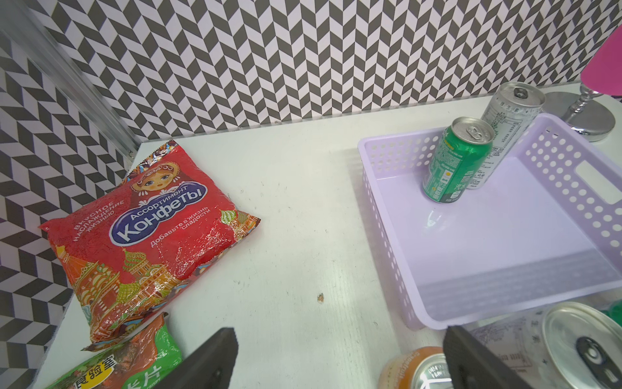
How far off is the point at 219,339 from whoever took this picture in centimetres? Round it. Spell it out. Eight centimetres
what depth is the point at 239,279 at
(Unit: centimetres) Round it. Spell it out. Thirty centimetres
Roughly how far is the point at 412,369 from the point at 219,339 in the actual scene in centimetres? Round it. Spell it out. Fourteen centimetres
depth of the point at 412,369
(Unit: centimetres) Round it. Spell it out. Sixteen centimetres
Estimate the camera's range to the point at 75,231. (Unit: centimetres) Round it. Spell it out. Thirty-one centimetres
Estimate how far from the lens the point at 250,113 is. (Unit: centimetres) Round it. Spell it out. Fifty centimetres
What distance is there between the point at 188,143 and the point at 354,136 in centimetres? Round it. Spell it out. Thirty-six centimetres
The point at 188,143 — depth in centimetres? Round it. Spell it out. Forty-seven centimetres
